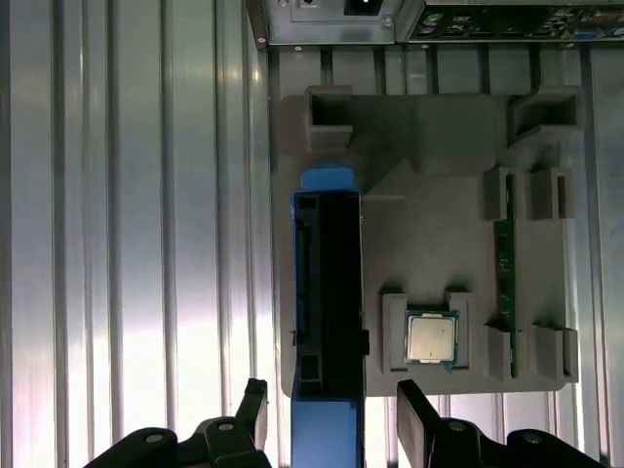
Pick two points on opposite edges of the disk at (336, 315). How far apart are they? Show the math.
Physical span: about 2.1 cm
Endpoints: (295, 315), (360, 315)
Span in the image = 360 - 295 = 65 px
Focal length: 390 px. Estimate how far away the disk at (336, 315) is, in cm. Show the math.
Distance = focal length * physical span / span in the image = 390 * 2.1 / 65 = 12.6 cm
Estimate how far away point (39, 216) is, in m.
0.280
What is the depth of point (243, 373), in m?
0.282
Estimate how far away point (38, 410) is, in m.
0.277
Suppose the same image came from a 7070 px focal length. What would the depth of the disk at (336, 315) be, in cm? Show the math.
Distance = focal length * physical span / span in the image = 7070 * 2.1 / 65 = 228.4 cm
